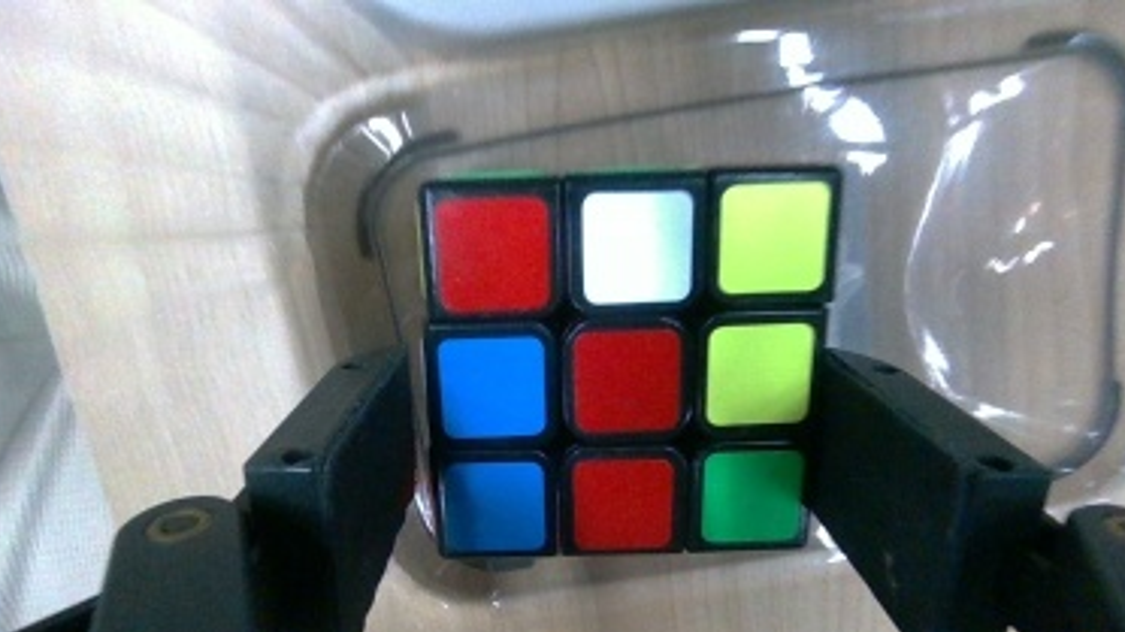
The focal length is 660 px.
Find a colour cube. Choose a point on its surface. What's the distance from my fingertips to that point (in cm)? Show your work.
Where the fingertips would meet: at (595, 400), depth ~ 11.2 cm
Colour cube: at (630, 288), depth ~ 8.9 cm
Forward = object depth - fingertip depth = 8.9 - 11.2 = -2.3 cm
Right of the fingertips ~ 0.3 cm
Down from the fingertips ~ -1.7 cm
Distance = sqrt(forward**2 + right**2 + down**2) = sqrt((-2.3)**2 + 0.3**2 + (-1.7)**2) = 2.9 cm
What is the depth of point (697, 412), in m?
0.095
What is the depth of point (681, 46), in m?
0.139
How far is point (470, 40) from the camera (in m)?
0.137
